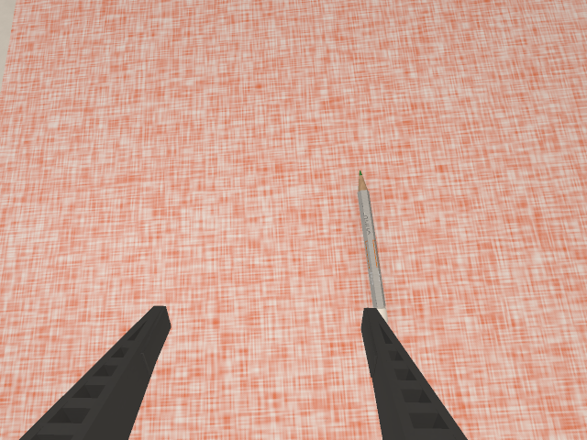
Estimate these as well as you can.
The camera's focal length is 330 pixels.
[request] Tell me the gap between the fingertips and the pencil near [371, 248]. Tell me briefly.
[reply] About 11.2cm.
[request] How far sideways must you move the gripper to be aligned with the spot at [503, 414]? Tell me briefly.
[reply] 12.5cm to the right, more or less.
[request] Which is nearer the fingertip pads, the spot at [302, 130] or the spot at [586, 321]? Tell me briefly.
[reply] The answer is the spot at [302, 130].
